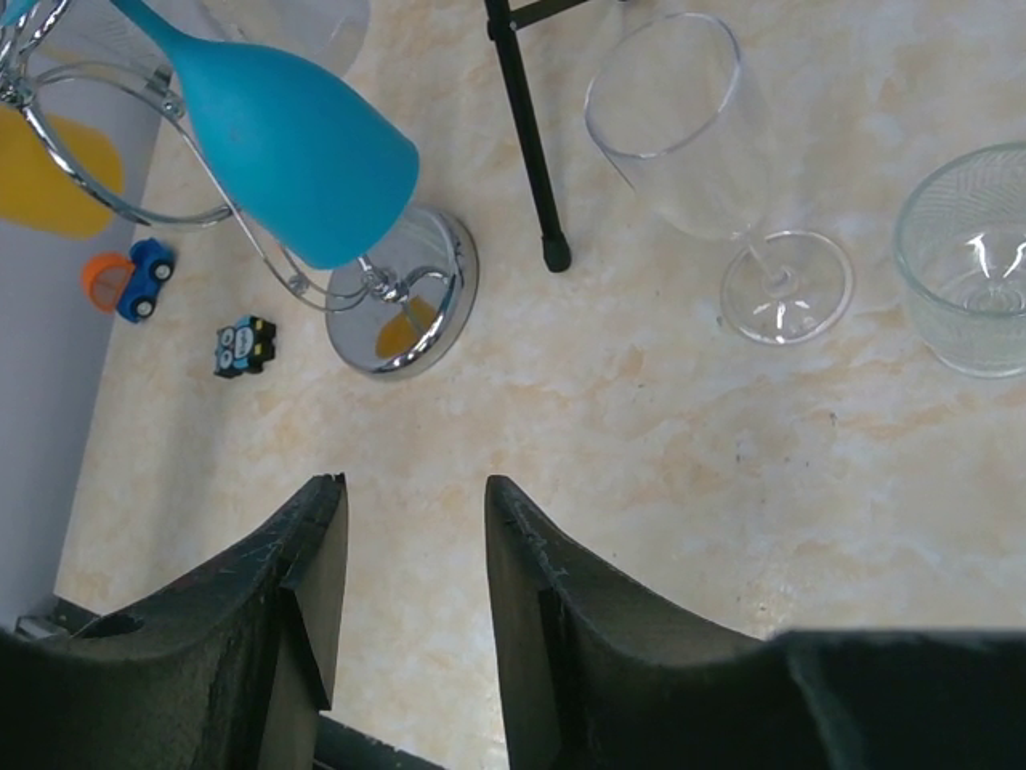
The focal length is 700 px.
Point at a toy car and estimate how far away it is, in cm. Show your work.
Pixel: (121, 279)
Opposite edges: (107, 311), (143, 241)
Span in the image = √((143 - 107)² + (311 - 241)²) = 79 px
Real span ≈ 9.1 cm
Distance = focal length · real span / span in the image = 700 · 9.1 / 79 = 80.6 cm
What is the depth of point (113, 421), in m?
0.812
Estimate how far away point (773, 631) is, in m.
0.361
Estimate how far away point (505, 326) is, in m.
0.506
